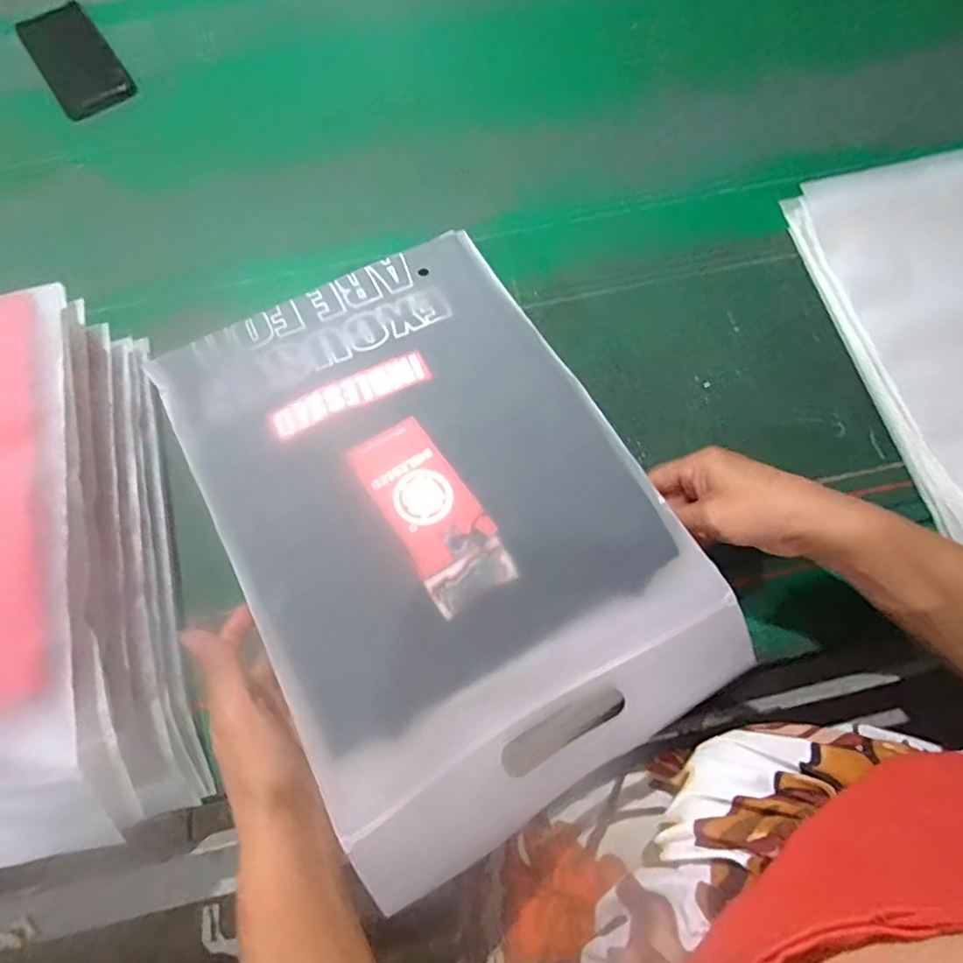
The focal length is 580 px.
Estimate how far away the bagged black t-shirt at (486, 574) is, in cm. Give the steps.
Edges: (335, 280), (560, 796)
Actual size ≈ 33.7 cm
Size in pixels = √((560 - 335)² + (796 - 280)²) = 563 px
Distance from the camera = focal length × actual size / size in pixels = 580 × 33.7 / 563 = 34.7 cm
